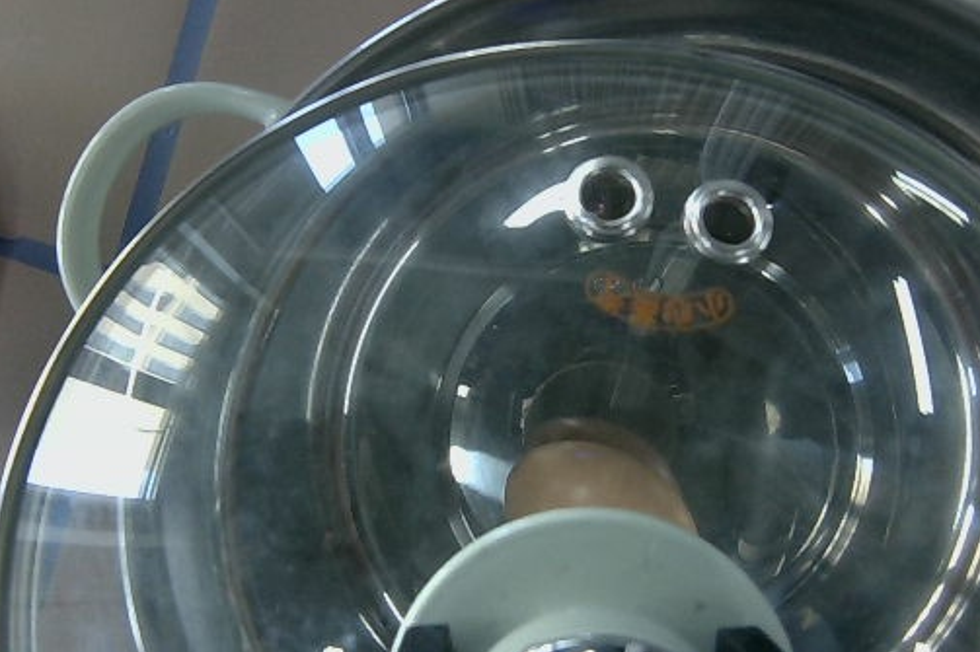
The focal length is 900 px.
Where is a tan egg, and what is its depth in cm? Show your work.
Pixel: (562, 475)
Edges: (512, 476), (679, 489)
Size in pixels = sqrt((679 - 512)**2 + (489 - 476)**2) = 168 px
Real size ~ 5.0 cm
Distance = focal length * real size / size in pixels = 900 * 5.0 / 168 = 26.8 cm
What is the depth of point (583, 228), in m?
0.242
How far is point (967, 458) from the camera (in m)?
0.235
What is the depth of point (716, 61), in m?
0.188
